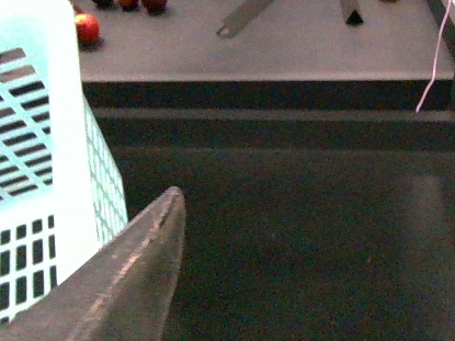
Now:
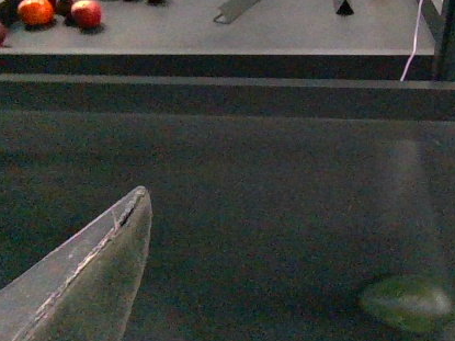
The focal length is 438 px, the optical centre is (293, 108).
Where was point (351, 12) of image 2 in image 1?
[361, 22]
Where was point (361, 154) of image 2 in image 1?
[377, 193]
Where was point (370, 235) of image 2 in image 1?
[390, 294]
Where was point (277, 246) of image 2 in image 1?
[292, 308]
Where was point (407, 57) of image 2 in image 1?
[425, 83]
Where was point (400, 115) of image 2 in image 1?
[418, 147]
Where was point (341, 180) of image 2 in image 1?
[357, 226]
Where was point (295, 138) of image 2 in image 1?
[306, 175]
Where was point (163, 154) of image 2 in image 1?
hidden
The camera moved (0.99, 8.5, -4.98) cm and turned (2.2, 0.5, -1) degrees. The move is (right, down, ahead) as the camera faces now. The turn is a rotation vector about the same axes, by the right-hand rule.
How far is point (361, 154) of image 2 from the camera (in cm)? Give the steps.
In image 1: (377, 193)
Lens distortion: small
With the camera's turn undone = (377, 193) rotated by (-2.2, -0.5, 1) degrees = (372, 212)
Shift in y = 212 - 154 = 58 px
Pixels from centre = 212 - 108 = 104 px
Depth = (focal length * move down - pixels from centre * move ahead) / shift = (438 * 8.5 - 104 * (-4.98)) / 58 = (3723 - (-517.92)) / 58 = 4240.92 / 58 = 73.1 cm
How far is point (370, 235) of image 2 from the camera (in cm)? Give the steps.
In image 1: (390, 294)
Lens distortion: small
With the camera's turn undone = (390, 294) rotated by (-2.2, -0.5, 1) degrees = (384, 315)
Shift in y = 315 - 235 = 80 px
Pixels from centre = 315 - 108 = 207 px
Depth = (focal length * move down - pixels from centre * move ahead) / shift = (438 * 8.5 - 207 * (-4.98)) / 80 = (3723 - (-1030.86)) / 80 = 4753.86 / 80 = 59.4 cm
